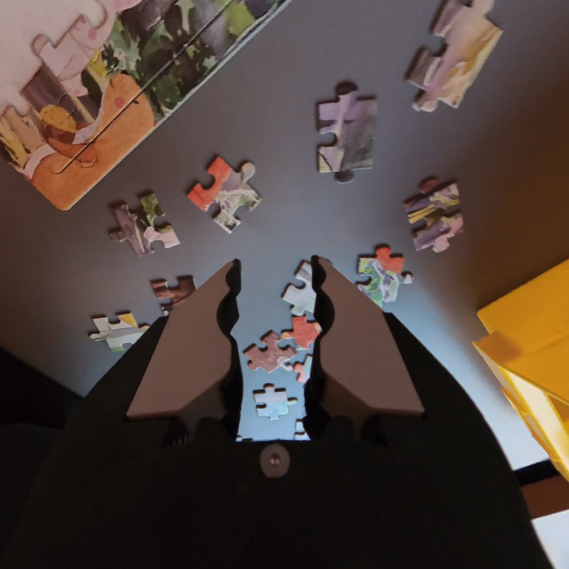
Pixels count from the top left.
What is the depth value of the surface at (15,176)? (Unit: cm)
Approximately 14.7 centimetres.
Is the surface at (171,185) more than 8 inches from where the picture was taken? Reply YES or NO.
NO
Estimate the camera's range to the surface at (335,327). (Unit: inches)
3.5 inches.
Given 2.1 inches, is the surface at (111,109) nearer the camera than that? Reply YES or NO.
NO
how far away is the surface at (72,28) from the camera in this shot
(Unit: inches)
Somewhere near 4.7 inches.
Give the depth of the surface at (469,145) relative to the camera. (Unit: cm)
That's 14.9 centimetres.
